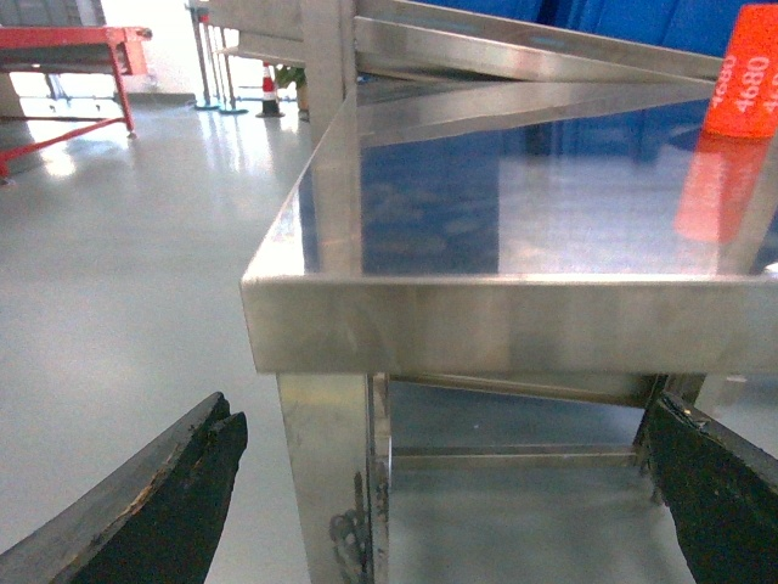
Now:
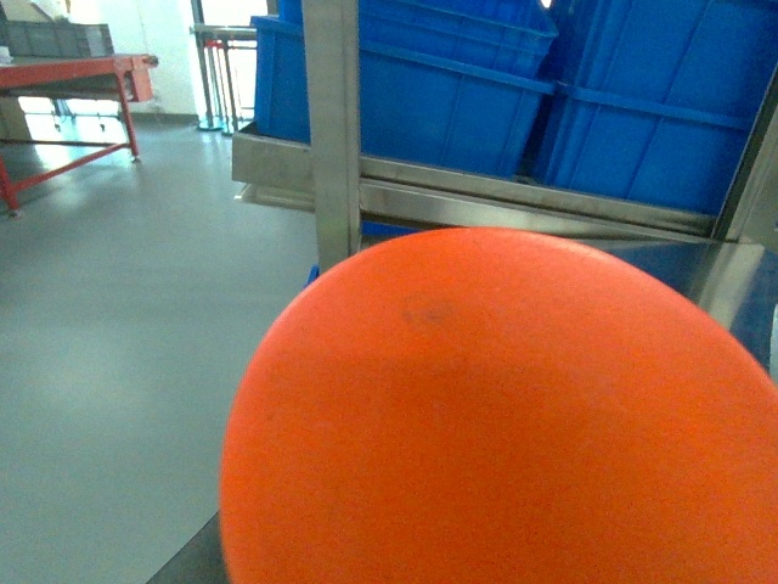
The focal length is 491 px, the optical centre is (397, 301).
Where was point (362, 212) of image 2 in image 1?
[358, 56]
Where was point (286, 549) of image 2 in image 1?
out of view
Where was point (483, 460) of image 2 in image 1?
out of view
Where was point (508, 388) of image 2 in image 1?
out of view
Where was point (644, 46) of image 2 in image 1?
out of view
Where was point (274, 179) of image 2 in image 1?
[257, 22]
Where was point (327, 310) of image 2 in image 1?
moved
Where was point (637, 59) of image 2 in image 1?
out of view
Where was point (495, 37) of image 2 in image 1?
out of view
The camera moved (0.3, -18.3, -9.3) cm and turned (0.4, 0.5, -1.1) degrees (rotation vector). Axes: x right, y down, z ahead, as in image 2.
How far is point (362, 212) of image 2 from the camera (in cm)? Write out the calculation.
In image 1: (358, 56)
Lens distortion: small
Corrected for the turn = (358, 56) rotated by (-0.4, -0.5, 1.1) degrees = (358, 59)
Shift in y = 59 − 212 = -153 px
Pixels from centre = 59 − 301 = -242 px
Depth = (focal length × move down − pixels from centre × move ahead) ÷ shift = (491 × (-18.3) − (-242) × (-9.3)) ÷ (-153) = (-8985.3 − 2250.6) ÷ (-153) = -11235.9 ÷ (-153) = 73.4 cm
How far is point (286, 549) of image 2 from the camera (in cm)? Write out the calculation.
In image 1: out of view, so can't triangulate
Depth ≈ 6.1 cm
